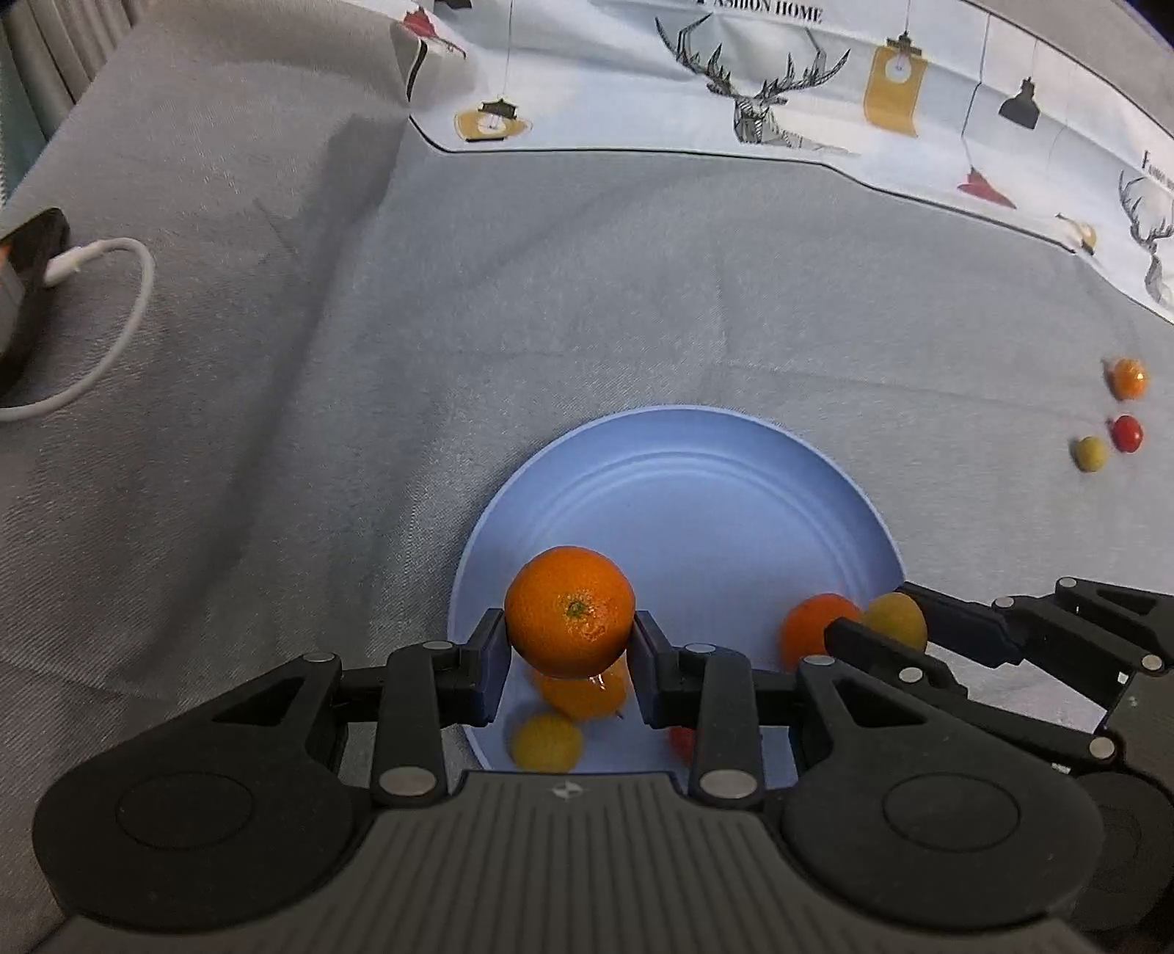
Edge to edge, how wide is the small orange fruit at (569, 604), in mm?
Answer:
33
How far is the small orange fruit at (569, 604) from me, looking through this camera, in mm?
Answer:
132
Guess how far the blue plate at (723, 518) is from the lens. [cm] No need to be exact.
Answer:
23
